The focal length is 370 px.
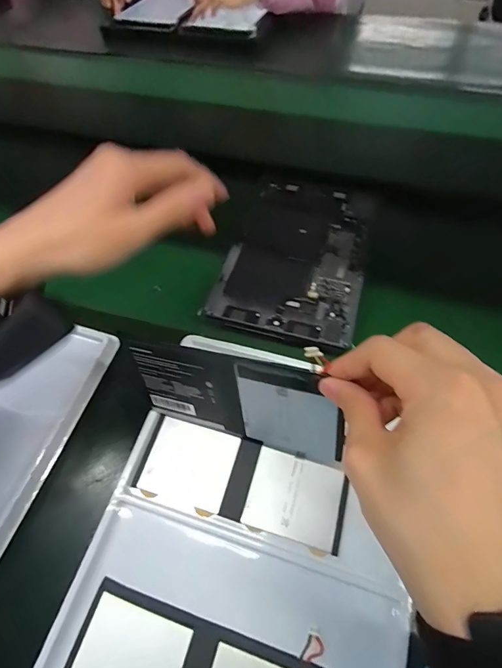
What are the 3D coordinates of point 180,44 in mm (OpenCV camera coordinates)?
(-157, -645, 823)

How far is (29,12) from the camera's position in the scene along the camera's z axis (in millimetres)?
1049

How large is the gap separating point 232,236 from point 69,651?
42.3 centimetres

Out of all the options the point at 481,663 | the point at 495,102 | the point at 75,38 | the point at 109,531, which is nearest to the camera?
the point at 481,663

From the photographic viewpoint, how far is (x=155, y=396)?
0.320 m

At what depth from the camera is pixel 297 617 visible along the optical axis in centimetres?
26.7

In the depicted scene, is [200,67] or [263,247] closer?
[263,247]

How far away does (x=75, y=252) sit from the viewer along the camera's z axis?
0.245 m

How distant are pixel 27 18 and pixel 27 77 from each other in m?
0.482

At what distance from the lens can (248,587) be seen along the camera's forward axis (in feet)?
0.919

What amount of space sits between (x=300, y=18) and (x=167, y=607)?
3.854ft

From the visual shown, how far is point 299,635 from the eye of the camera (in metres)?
0.262

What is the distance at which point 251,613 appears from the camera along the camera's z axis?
10.64 inches

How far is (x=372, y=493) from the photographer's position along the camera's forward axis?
0.532 ft

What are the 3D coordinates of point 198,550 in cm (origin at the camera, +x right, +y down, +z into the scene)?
(-4.2, 17.2, 29.7)

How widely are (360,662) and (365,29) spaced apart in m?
1.121

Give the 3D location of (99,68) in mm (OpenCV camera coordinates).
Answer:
(-337, -593, 824)

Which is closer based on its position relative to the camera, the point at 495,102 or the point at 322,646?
the point at 322,646

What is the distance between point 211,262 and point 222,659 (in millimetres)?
369

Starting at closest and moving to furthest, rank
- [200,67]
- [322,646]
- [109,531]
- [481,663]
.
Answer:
[481,663]
[322,646]
[109,531]
[200,67]

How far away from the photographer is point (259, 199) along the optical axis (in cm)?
52.5

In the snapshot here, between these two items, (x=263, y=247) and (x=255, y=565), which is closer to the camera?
(x=255, y=565)

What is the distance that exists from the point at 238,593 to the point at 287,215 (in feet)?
1.406
